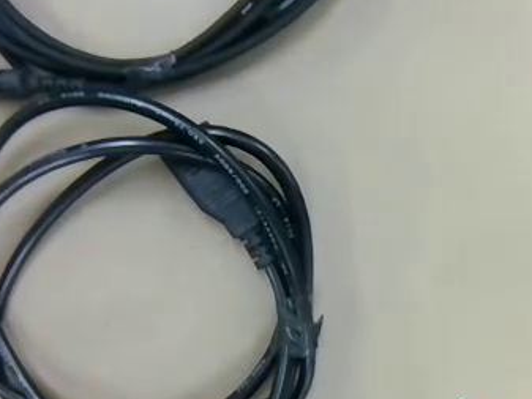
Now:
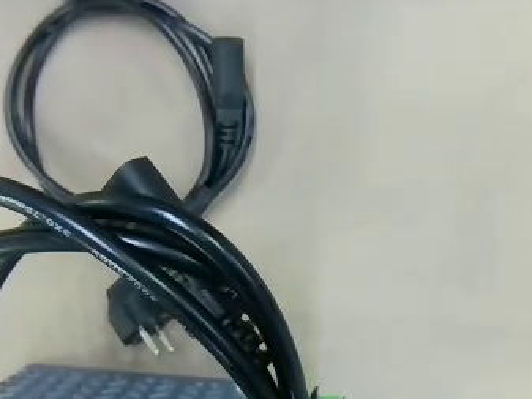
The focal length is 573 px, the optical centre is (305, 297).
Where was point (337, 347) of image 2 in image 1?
out of view
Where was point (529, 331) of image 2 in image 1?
out of view
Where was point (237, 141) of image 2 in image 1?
out of view
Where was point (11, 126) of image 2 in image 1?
out of view
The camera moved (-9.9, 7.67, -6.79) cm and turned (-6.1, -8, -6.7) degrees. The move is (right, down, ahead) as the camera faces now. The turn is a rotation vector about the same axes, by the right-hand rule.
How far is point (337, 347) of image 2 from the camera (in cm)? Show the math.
Same point in image 1: out of view, so can't triangulate
Depth ≈ 35.6 cm
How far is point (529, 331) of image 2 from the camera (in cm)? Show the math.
Same point in image 1: out of view, so can't triangulate
Depth ≈ 34.2 cm
